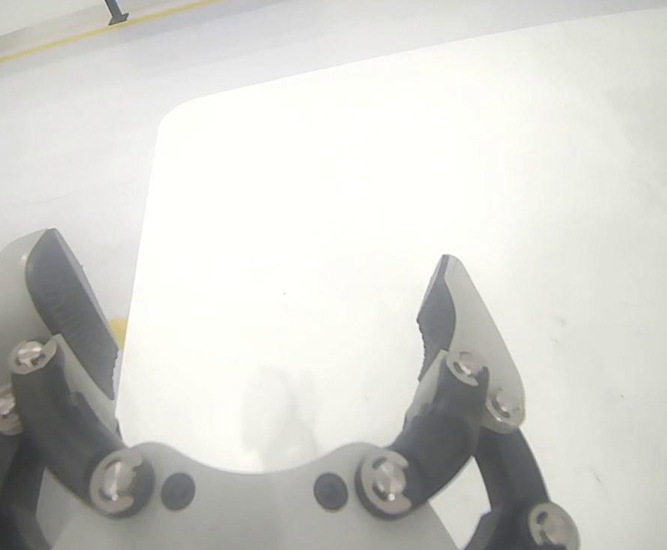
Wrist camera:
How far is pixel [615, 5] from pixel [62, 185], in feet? Around 9.2 ft.
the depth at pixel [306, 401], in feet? About 0.8 ft from the camera.
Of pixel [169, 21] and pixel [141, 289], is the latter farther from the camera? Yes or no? no
